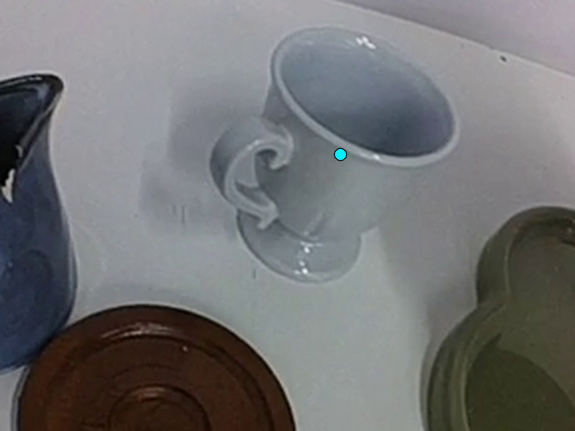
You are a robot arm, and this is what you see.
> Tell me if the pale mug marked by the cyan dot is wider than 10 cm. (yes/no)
No
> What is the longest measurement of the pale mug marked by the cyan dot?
~11.6 cm
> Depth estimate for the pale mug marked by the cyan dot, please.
~25.6 cm
